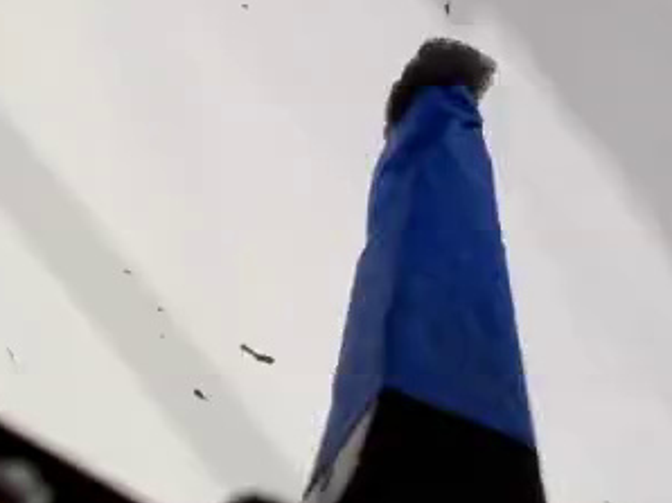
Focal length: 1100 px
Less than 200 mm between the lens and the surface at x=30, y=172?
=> no
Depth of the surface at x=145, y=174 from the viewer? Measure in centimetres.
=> approx. 29.8 cm
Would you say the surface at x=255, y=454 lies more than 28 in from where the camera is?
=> no
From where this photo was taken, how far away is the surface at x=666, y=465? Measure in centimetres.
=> approx. 23.9 cm
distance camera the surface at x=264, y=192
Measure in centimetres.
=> approx. 27.4 cm
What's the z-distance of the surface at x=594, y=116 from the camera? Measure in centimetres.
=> approx. 20.4 cm
